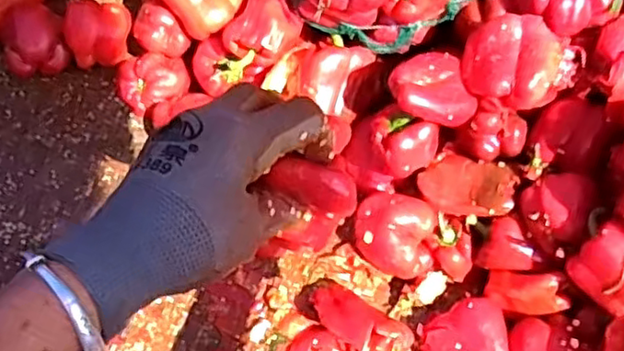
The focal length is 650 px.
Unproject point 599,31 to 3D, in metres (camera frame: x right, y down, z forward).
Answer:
(0.292, -0.146, 0.695)

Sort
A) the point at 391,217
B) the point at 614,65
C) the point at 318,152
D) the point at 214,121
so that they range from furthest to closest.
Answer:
the point at 391,217, the point at 614,65, the point at 318,152, the point at 214,121

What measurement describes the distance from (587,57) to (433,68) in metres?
0.150

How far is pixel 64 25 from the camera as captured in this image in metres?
0.840

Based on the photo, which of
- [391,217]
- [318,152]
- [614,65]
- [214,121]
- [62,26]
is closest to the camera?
[214,121]

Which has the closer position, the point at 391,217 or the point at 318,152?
the point at 318,152

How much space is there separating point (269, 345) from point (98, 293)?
1.558ft

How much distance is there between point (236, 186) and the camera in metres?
0.303

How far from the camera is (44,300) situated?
257mm

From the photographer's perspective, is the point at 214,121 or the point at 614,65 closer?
the point at 214,121

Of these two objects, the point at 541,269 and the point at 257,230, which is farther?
the point at 541,269

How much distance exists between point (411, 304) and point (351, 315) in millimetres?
90

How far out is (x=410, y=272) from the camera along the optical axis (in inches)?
28.92

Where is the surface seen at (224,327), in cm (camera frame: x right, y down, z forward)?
(-10.0, 17.3, 72.8)

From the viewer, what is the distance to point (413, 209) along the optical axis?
73.6 cm

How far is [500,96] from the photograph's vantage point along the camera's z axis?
0.669m

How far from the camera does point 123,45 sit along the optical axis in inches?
34.23

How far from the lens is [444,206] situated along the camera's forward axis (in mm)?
738

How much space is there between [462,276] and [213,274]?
1.631 ft

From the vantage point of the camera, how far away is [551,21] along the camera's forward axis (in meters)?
0.680

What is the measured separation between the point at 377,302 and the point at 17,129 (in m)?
0.521

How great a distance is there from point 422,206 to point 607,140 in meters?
0.196

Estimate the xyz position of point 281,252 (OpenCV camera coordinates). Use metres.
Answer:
(-0.038, 0.092, 0.777)
